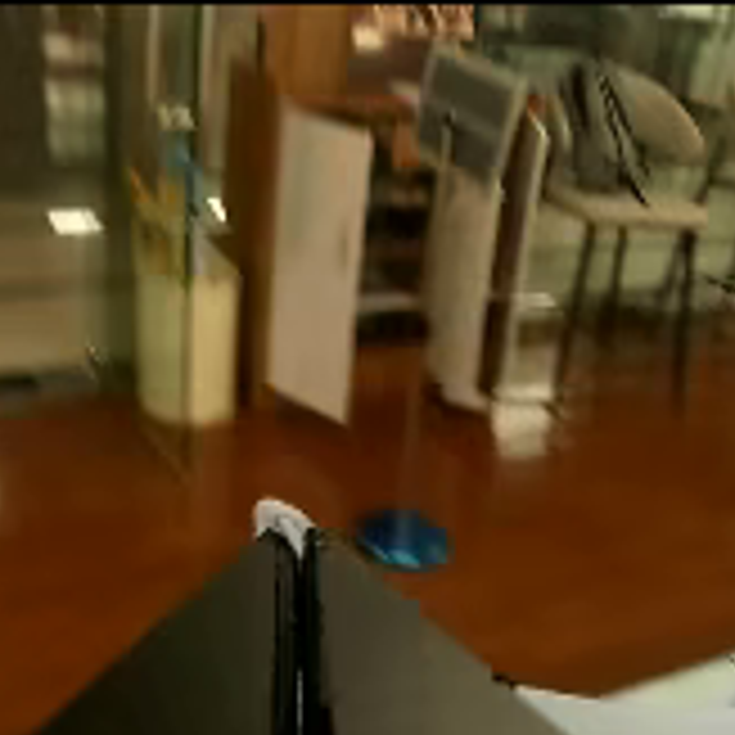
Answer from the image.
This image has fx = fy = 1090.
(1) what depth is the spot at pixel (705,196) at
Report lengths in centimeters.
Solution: 319
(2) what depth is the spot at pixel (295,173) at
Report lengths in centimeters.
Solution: 247
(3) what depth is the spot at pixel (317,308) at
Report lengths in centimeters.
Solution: 256
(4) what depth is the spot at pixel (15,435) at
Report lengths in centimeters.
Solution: 245
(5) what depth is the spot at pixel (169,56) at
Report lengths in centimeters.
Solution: 232
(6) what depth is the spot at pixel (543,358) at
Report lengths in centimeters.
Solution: 319
